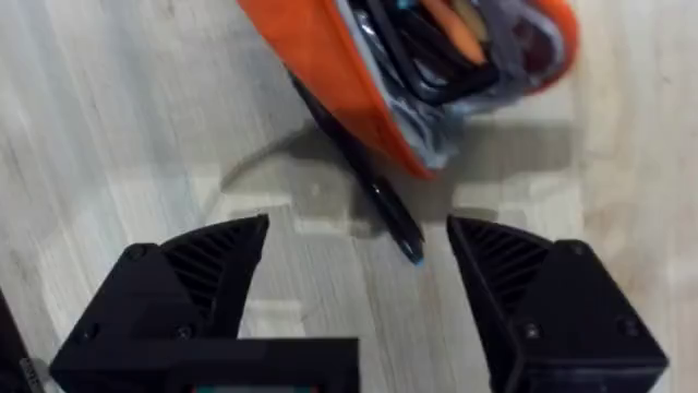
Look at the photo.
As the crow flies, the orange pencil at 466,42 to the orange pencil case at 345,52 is eight centimetres.
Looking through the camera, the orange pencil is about nineteen centimetres away.
